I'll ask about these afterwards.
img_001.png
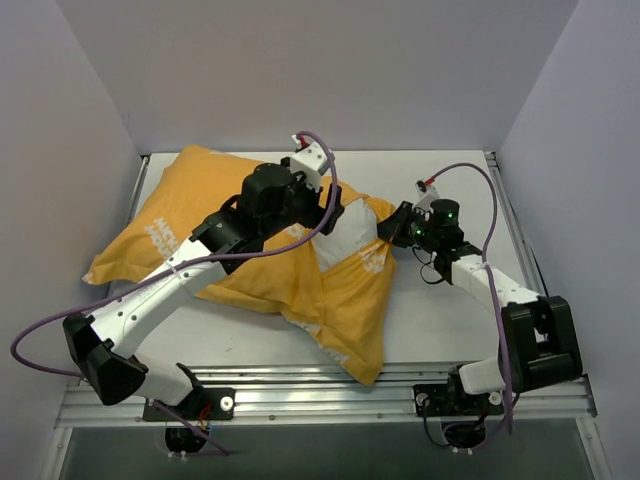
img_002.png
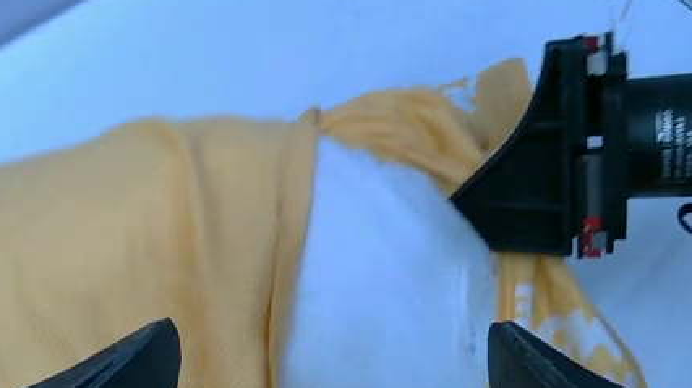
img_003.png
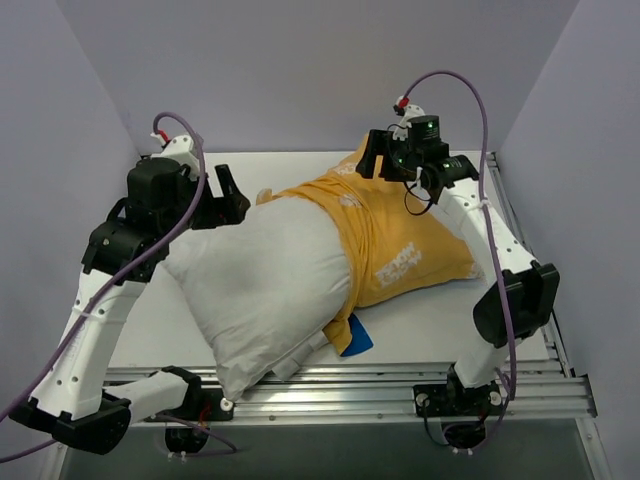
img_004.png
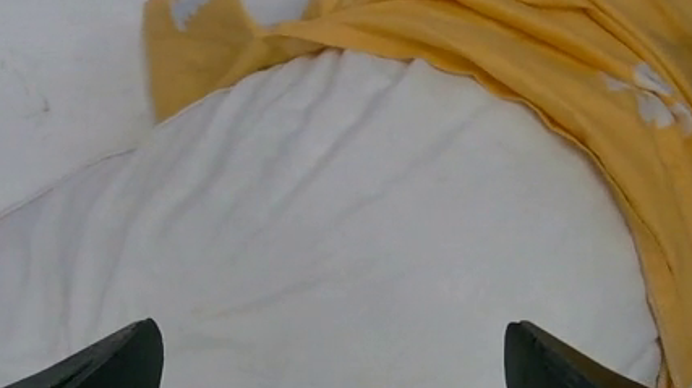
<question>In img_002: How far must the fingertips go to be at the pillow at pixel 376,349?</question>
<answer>122 mm from the fingertips.</answer>
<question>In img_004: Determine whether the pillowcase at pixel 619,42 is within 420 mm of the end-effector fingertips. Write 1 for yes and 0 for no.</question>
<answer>1</answer>
